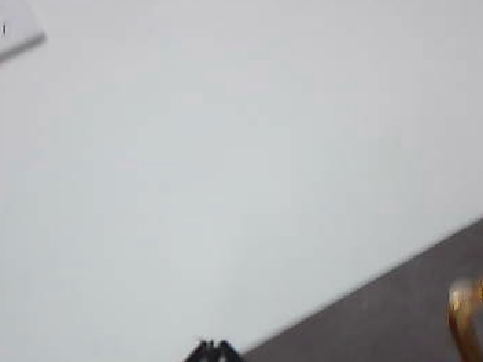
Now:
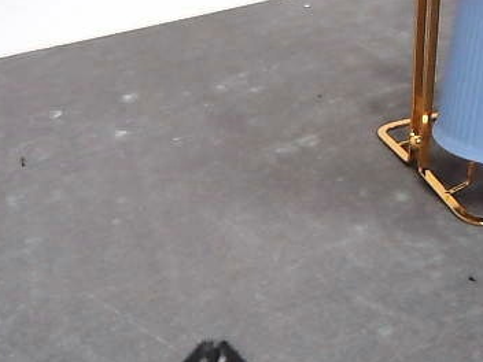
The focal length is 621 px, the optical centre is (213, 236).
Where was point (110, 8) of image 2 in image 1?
hidden
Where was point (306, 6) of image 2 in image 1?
[358, 303]
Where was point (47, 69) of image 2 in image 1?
out of view
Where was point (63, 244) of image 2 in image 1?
out of view
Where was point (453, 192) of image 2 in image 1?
out of view
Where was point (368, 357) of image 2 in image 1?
out of view
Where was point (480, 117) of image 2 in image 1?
out of view
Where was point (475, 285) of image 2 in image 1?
out of view
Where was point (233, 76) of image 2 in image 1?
out of view
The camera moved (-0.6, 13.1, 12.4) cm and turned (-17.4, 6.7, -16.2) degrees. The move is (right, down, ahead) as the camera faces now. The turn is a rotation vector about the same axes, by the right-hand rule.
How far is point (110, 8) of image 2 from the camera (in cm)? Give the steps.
In image 1: hidden, so can't triangulate
Depth: about 69.1 cm
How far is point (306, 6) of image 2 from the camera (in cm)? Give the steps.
In image 1: (358, 303)
Lens distortion: small
Corrected for the turn = (358, 303) rotated by (17.4, -6.7, 16.2) degrees = (287, 143)
Parallax in y = 143 - 6 = 137 px
Pixels from centre = 143 - 236 = -93 px
Depth = (focal length * move down - pixels from centre * move ahead) / parallax = (621 * 13.1 - (-93) * 12.4) / 137 = (8135.1 - (-1153.2)) / 137 = 9288.3 / 137 = 67.8 cm
